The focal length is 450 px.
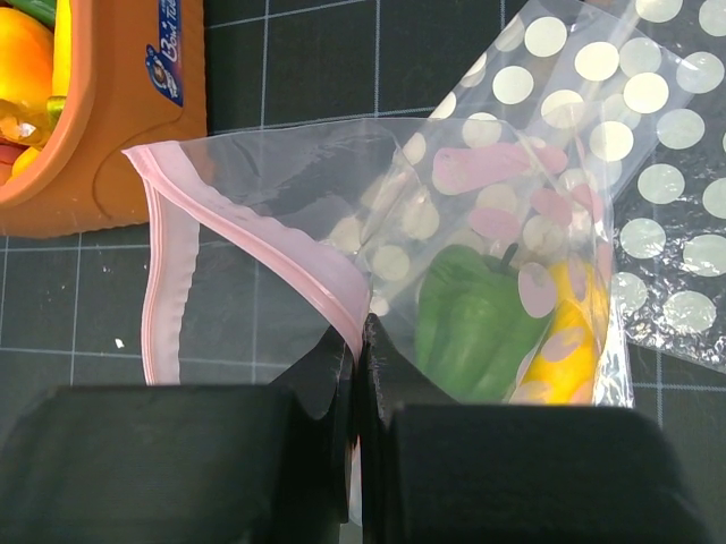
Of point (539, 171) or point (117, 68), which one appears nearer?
point (117, 68)

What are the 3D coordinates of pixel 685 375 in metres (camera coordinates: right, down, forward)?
(0.221, 0.072, 0.302)

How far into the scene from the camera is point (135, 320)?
1.408 ft

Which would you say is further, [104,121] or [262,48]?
[262,48]

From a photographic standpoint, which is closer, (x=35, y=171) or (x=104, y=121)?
(x=35, y=171)

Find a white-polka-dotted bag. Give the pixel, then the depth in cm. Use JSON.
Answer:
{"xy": [647, 102], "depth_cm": 31.5}

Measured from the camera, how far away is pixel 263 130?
40.1 cm

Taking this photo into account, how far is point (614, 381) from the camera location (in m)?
0.305

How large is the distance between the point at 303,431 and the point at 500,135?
335 millimetres

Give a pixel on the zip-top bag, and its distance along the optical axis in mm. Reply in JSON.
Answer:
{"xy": [285, 193], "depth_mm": 382}

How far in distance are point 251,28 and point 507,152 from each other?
0.270 metres

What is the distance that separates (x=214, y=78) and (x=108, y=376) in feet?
1.013

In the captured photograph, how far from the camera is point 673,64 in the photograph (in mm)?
313

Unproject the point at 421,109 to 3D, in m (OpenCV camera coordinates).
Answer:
(0.047, -0.134, 0.367)

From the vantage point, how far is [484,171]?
13.21 inches

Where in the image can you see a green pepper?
(482, 323)

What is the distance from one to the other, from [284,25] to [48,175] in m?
0.255

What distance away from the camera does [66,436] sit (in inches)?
1.24

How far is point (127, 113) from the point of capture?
292 millimetres

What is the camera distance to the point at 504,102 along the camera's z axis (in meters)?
0.336
